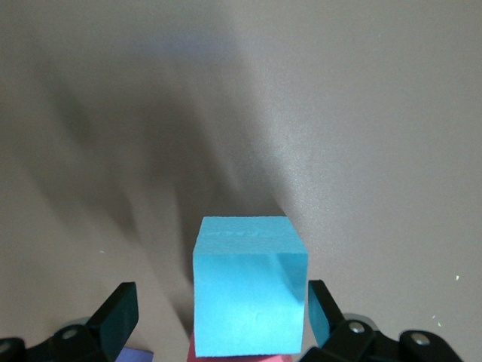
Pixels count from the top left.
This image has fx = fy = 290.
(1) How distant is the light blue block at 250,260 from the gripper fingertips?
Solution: 30 millimetres
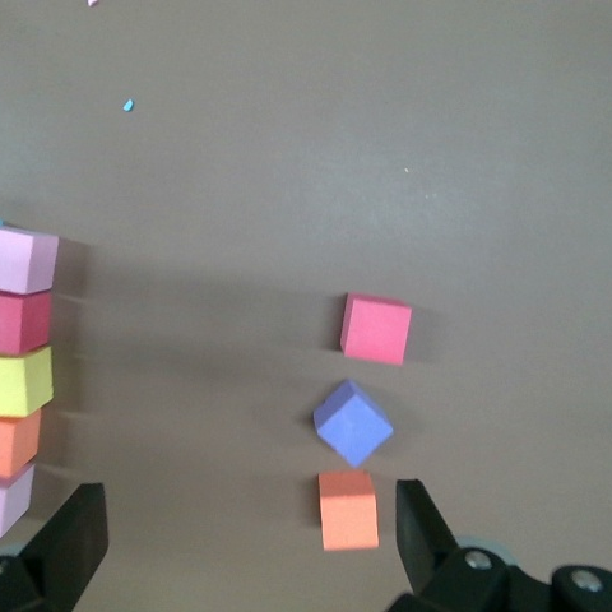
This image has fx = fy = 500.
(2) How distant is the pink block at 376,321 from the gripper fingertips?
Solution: 349 millimetres
